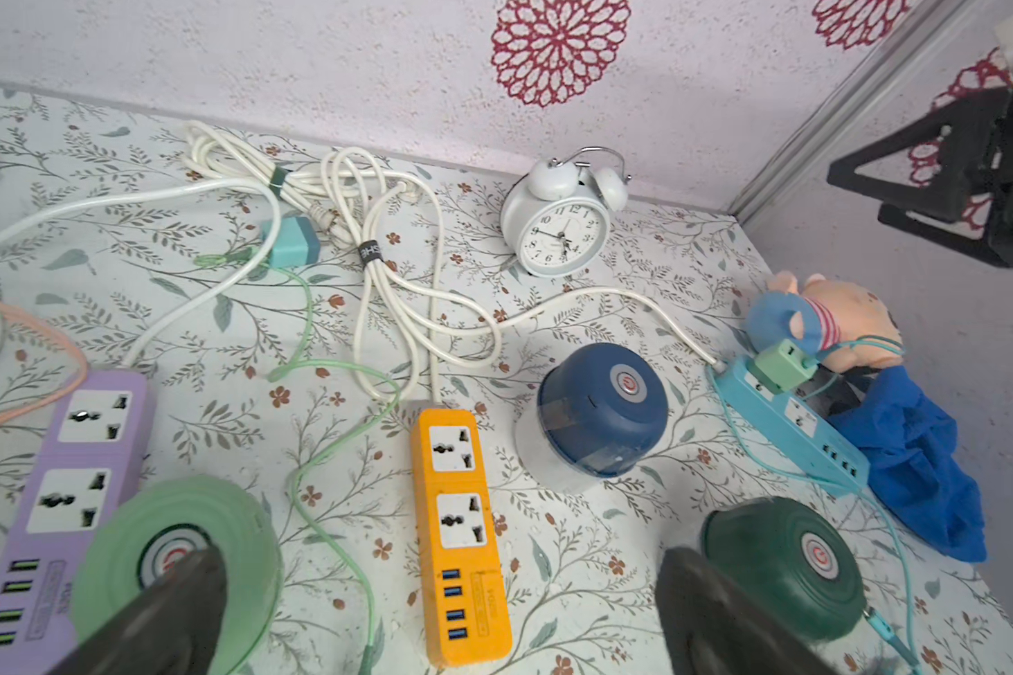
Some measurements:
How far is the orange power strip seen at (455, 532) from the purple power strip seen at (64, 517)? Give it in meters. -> 0.230 m
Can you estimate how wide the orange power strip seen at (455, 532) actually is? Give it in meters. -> 0.051 m
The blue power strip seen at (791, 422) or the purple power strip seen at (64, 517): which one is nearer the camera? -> the purple power strip
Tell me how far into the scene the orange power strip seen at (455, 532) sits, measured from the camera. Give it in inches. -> 12.6 in
